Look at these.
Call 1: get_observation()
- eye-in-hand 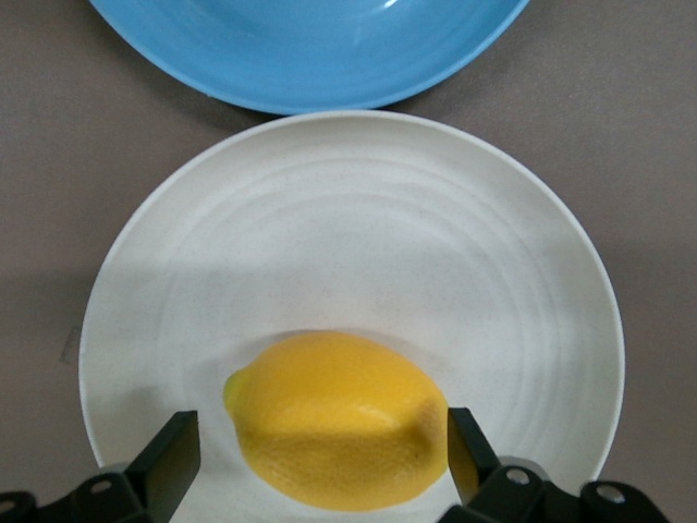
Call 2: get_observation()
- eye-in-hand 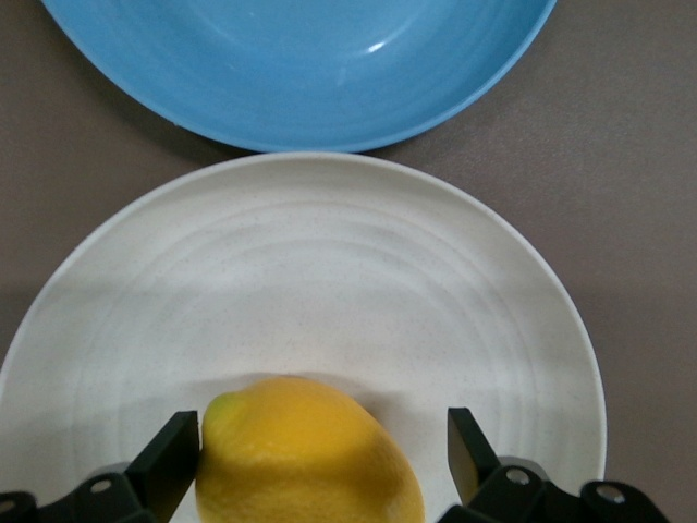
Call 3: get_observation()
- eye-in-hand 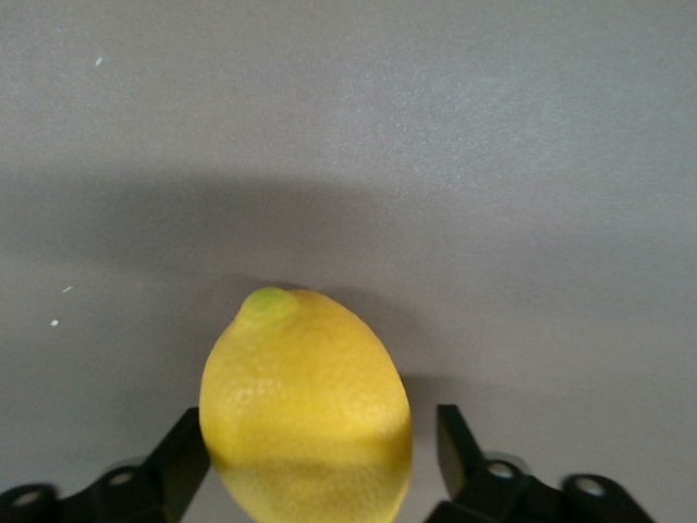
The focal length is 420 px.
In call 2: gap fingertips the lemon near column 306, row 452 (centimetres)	3.7
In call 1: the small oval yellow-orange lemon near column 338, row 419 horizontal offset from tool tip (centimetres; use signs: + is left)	-0.6
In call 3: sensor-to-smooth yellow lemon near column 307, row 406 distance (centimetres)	11.4
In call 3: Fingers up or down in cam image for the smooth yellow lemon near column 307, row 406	up
